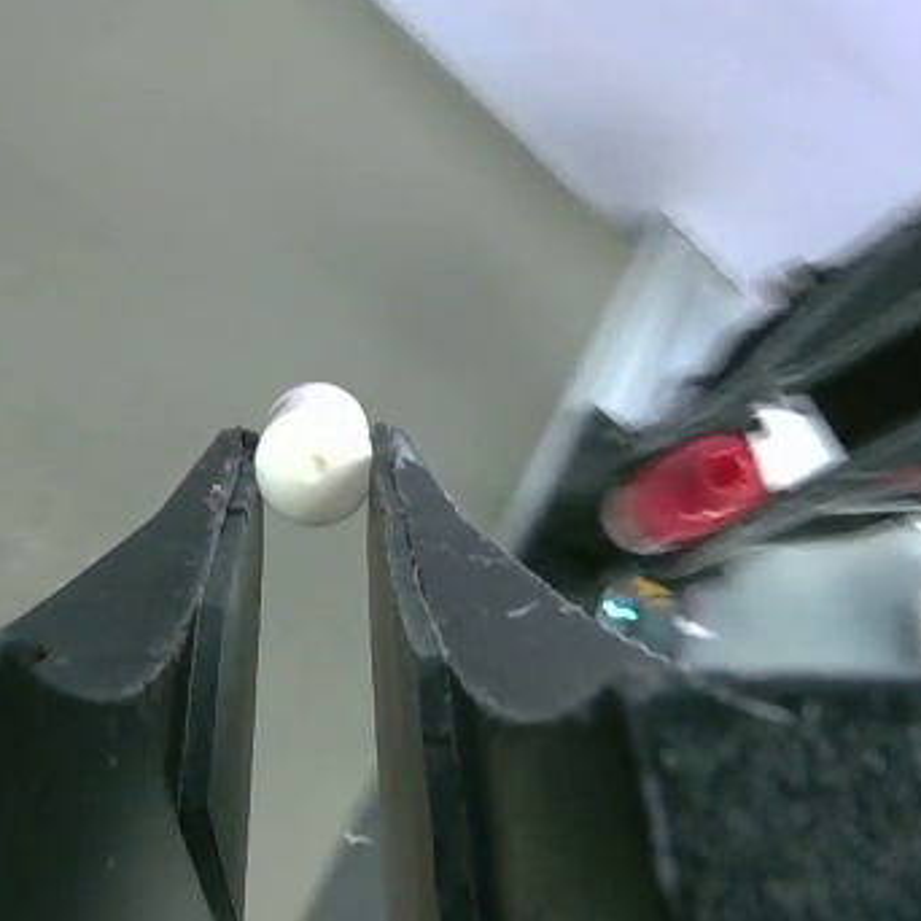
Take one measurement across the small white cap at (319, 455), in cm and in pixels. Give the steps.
Physical size ≈ 1.4 cm
Opposite edges: (257, 455), (372, 455)
Size in the image = 372 - 257 = 115 px
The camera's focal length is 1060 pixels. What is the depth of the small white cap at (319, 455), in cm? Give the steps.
Depth = focal length × physical size / size in the image = 1060 × 1.4 / 115 = 12.9 cm
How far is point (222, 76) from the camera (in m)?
0.683
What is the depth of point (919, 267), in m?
0.243
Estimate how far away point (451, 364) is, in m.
0.679
